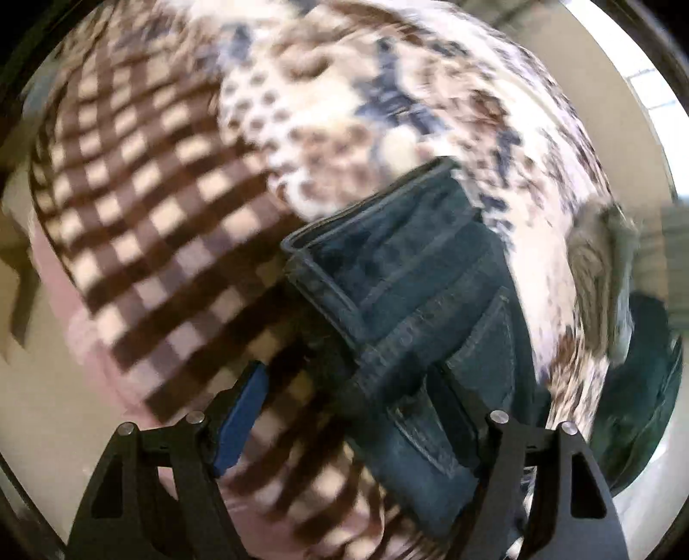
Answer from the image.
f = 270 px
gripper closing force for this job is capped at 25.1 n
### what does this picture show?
a wrist camera view of black gripper jaws over dark denim jeans on a patterned blanket.

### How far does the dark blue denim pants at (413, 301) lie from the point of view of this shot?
The camera is 0.162 m from the dark blue denim pants at (413, 301).

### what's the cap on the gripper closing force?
the closing force is capped at 25.1 n.

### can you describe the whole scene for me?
a pair of dark blue jeans is lying on a soft blanket with a brown and cream checked part and a floral patterned part. two black gripper jaws reach in from the bottom of the view. off to the right there's a greyish-beige folded cloth and something dark green, with a bright area in the top corner.

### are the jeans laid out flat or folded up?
folded up

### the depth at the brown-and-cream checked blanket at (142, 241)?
Its depth is about 0.120 m.

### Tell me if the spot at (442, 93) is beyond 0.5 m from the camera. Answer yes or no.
No.

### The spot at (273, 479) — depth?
Depth: 0.135 m.

